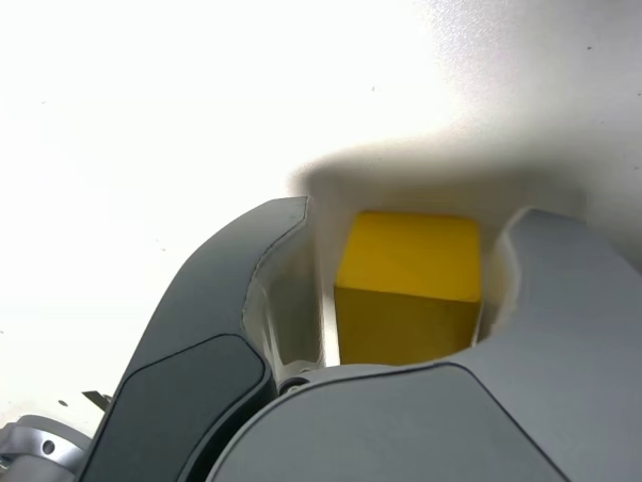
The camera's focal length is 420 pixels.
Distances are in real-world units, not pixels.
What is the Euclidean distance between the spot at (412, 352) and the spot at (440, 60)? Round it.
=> Roughly 8 cm.
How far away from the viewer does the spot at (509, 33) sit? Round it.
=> Roughly 11 cm.
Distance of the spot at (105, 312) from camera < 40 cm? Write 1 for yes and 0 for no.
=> 1
